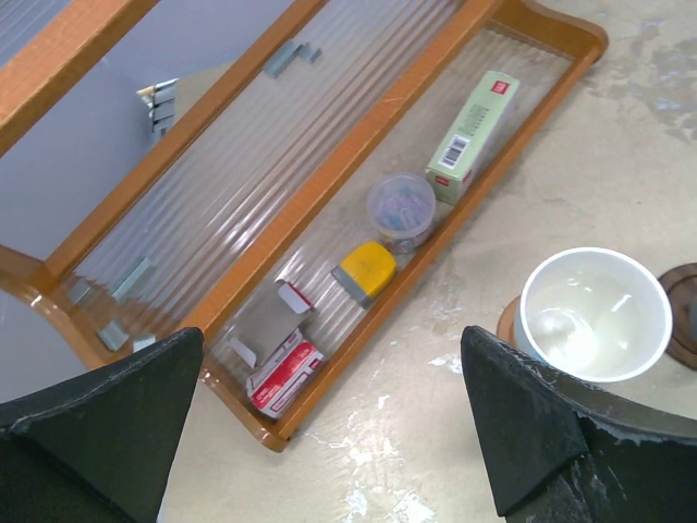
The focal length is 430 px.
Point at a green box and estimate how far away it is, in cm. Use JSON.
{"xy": [455, 162], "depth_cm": 36.7}
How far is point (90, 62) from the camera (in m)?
0.164
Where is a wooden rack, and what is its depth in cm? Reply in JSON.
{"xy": [560, 44], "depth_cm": 43.3}
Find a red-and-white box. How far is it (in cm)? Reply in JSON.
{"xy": [279, 380], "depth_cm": 35.4}
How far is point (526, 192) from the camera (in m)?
0.404
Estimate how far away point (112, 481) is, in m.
0.092
